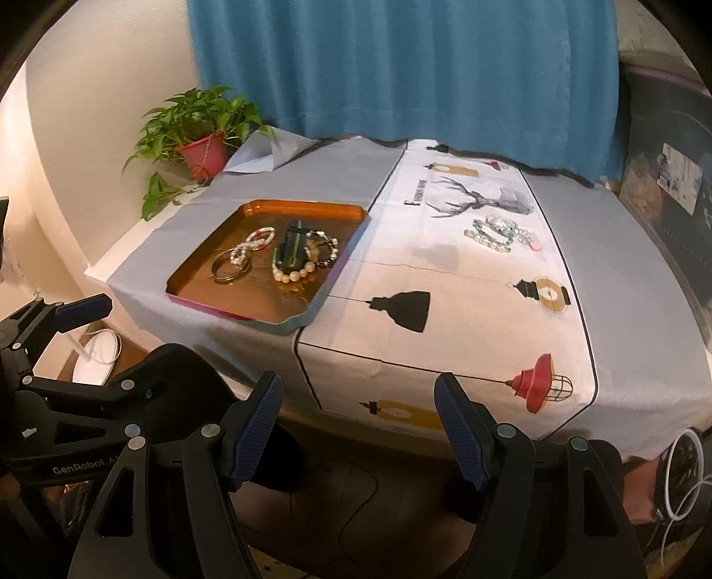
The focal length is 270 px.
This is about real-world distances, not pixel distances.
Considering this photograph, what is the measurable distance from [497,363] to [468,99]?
627 mm

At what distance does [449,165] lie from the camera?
0.59 meters

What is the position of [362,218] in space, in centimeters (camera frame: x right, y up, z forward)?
(0.9, 13.0, 42.2)

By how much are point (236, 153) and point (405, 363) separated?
2.404 ft

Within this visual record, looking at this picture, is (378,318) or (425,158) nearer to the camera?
(378,318)

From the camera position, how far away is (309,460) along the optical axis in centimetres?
63.8

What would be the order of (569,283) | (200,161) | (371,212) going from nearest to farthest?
(569,283) → (371,212) → (200,161)

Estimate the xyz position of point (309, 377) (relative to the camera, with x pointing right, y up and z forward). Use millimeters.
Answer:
(-56, -90, 310)

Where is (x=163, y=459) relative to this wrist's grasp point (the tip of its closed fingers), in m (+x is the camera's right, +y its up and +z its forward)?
(-0.063, -0.014, -0.069)

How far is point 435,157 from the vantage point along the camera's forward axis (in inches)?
24.63

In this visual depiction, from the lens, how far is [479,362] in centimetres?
23.7

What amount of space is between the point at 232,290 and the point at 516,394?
356 mm

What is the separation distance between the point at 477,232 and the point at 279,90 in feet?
2.28

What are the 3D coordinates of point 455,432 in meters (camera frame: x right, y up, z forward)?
(0.035, -0.047, 0.085)

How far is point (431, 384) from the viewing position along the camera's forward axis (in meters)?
0.24

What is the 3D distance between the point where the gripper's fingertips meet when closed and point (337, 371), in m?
0.15

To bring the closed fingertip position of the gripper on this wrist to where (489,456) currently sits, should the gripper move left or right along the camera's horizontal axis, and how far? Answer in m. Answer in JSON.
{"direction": "right", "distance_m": 0.037}

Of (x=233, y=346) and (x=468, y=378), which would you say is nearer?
(x=468, y=378)

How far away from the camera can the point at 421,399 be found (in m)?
0.26

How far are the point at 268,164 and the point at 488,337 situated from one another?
0.69 meters

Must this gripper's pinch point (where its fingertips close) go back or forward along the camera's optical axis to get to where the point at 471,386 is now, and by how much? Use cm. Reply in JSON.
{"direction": "forward", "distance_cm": 10.2}

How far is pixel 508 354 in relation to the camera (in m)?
0.24

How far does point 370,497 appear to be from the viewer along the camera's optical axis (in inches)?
22.07

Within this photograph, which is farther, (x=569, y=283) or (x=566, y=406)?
(x=569, y=283)

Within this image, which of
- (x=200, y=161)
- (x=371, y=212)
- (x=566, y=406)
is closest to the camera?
(x=566, y=406)

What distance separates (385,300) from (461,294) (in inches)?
3.47

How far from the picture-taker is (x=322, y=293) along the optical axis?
0.980 ft
